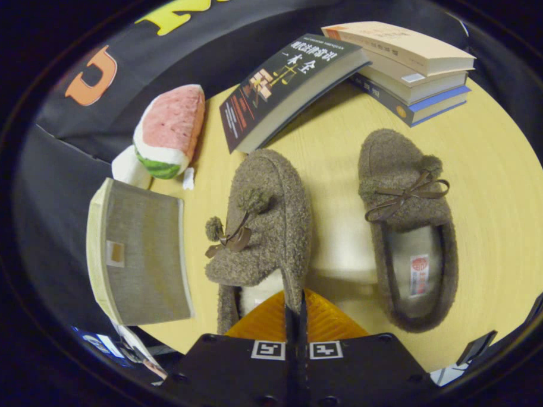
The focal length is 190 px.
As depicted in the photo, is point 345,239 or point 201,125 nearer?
point 345,239

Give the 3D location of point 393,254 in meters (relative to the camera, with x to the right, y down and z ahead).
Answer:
(0.102, 0.050, 0.134)

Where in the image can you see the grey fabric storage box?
(142,257)

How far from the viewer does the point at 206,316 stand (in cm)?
27.2

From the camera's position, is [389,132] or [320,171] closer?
[389,132]

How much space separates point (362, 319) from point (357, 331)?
0.437 ft

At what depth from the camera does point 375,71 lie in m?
0.18

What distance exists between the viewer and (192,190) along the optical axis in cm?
37.1

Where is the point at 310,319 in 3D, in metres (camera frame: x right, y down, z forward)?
(0.019, 0.078, 0.090)

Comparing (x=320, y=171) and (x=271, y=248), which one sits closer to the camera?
(x=271, y=248)

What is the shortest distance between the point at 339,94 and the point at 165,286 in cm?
50.3

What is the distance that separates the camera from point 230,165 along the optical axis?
0.34m

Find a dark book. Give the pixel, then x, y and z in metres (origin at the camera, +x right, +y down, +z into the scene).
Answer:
(285, 85), at (0.011, -0.197, 0.227)

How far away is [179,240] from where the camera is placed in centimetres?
34.1

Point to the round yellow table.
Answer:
(499, 186)

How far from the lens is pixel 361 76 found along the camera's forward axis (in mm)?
226

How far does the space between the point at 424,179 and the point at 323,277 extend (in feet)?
0.54

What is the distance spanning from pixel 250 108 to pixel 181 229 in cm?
28.6

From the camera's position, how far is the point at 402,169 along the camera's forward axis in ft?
0.46

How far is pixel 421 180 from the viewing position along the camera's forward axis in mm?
120

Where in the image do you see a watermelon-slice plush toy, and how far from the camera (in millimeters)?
(169,132), 317 millimeters
